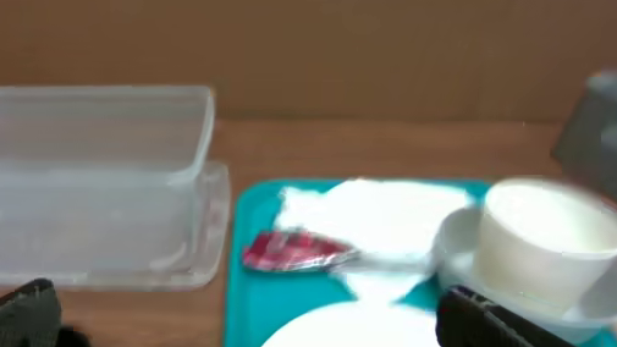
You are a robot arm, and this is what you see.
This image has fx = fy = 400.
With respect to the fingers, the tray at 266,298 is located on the right.
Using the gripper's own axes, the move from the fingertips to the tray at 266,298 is 1.3 cm right, 15.6 cm down and 15.6 cm forward.
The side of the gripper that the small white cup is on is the right.
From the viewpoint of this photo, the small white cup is 24.7 cm away.
